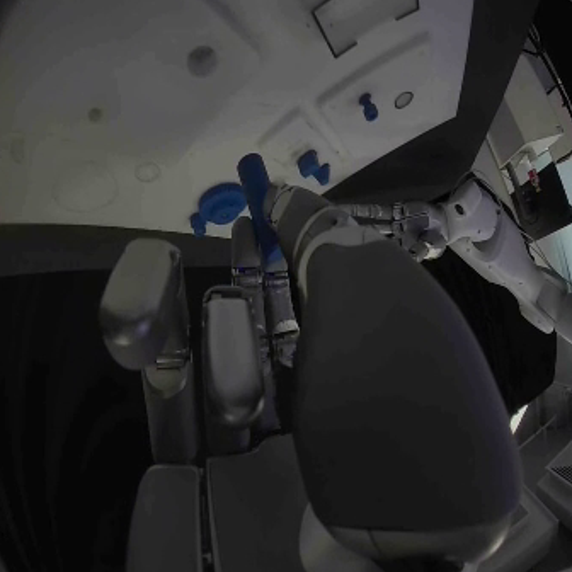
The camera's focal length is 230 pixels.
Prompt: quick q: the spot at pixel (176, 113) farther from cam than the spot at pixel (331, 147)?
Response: No

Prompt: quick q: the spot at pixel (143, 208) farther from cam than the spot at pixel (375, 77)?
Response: Yes

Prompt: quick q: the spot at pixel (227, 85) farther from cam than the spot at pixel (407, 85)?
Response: No

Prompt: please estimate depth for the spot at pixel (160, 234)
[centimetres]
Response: 28.0 cm

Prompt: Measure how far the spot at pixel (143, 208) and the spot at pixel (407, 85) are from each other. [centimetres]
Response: 28.6 cm

